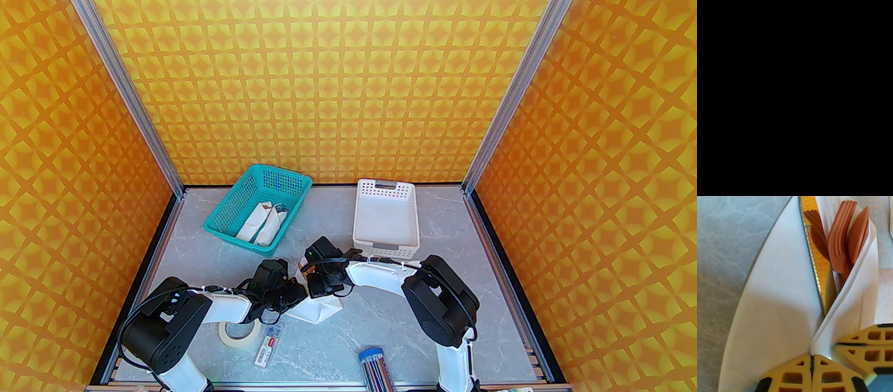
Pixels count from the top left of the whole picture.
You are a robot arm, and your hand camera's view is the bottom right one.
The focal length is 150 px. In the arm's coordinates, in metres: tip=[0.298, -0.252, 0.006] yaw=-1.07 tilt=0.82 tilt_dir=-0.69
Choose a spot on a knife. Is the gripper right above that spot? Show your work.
Knife: pixel (808, 235)
Spot straight below the gripper: (799, 352)
Gap right in the picture ≈ 0.001 m
Gap up in the picture ≈ 0.073 m
Picture right, in the arm's axes = (cos(yaw), sin(yaw)) = (cos(-1.07), sin(-1.07)) = (0.480, -0.877)
Picture up, in the arm's axes = (-sin(yaw), cos(yaw)) = (0.877, 0.480)
Move = gap right × picture right + gap up × picture up = 0.001 × (0.480, -0.877) + 0.073 × (0.877, 0.480) = (0.065, 0.034) m
Goal = tip + move = (0.298, -0.252) + (0.065, 0.034) = (0.363, -0.218) m
Distance to move = √(0.065² + 0.034²) = 0.073 m
Lined up (within 0.02 m)? 0.073 ≥ 0.02, so no
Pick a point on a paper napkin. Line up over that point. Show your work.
Paper napkin: pixel (772, 300)
Spot straight below the gripper: (799, 352)
Gap right in the picture ≈ -0.020 m
Gap up in the picture ≈ 0.043 m
Picture right, in the arm's axes = (cos(yaw), sin(yaw)) = (cos(-1.07), sin(-1.07)) = (0.480, -0.877)
Picture up, in the arm's axes = (-sin(yaw), cos(yaw)) = (0.877, 0.480)
Move = gap right × picture right + gap up × picture up = -0.020 × (0.480, -0.877) + 0.043 × (0.877, 0.480) = (0.028, 0.038) m
Goal = tip + move = (0.298, -0.252) + (0.028, 0.038) = (0.326, -0.214) m
Distance to move = √(0.028² + 0.038²) = 0.047 m
Lined up before the move (within 0.02 m)? 0.047 ≥ 0.02, so no
